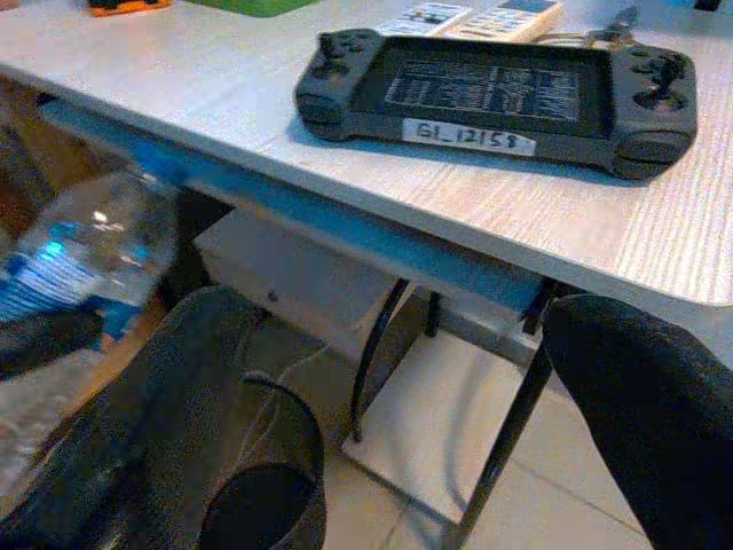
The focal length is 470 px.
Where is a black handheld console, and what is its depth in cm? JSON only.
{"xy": [616, 111], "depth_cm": 22.0}
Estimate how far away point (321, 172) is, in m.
0.254
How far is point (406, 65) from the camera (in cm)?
27.2
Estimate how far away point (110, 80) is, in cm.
35.6
